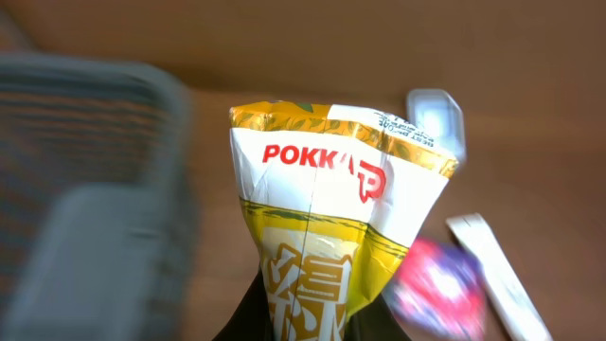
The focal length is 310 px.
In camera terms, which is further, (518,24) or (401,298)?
(518,24)

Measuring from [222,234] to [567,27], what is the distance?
0.652 meters

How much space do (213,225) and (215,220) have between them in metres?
0.011

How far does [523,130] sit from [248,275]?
25.91 inches

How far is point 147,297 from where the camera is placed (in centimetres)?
26.2

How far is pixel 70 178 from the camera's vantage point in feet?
1.550

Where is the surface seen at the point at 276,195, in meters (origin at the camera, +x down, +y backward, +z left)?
(0.005, -0.064, 0.006)

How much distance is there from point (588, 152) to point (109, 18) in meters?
0.997

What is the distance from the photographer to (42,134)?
1.310 ft

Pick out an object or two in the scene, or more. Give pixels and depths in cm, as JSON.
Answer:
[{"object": "yellow-and-white Pokka packet", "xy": [331, 218], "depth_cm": 6.3}]

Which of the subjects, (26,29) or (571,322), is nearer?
(571,322)

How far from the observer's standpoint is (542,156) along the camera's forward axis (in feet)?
2.120

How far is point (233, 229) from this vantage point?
535 mm

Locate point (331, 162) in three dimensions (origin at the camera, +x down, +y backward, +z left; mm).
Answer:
(-2, -65, -6)

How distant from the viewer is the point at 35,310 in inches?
16.85

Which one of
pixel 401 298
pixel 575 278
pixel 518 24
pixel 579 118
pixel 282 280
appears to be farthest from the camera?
pixel 579 118

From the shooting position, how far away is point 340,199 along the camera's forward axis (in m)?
0.064

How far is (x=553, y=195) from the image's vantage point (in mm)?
604
